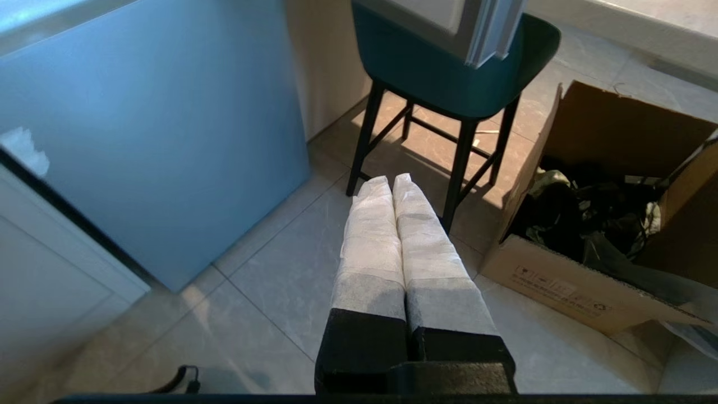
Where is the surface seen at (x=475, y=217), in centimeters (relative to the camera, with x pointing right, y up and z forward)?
(41.3, -4.7, 129.8)

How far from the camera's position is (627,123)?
1.048 m

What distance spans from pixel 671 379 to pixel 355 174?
3.431 feet

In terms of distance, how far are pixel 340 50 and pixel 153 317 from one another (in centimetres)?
106.4

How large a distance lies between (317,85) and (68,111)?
751 millimetres

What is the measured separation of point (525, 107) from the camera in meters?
1.654

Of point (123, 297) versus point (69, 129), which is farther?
point (123, 297)

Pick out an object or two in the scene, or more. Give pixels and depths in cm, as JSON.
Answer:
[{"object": "cardboard box", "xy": [566, 288], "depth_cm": 95.1}]

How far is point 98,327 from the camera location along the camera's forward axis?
1084 millimetres

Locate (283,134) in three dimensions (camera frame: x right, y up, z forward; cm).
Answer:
(-23.9, 21.4, 111.5)

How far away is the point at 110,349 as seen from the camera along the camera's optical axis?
1.078m

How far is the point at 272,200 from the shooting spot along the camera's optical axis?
1263 mm

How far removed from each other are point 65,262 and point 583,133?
59.29 inches

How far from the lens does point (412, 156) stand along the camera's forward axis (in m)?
1.485

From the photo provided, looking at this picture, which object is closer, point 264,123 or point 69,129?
point 69,129

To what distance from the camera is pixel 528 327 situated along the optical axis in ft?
3.453

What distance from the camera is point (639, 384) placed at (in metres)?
0.963
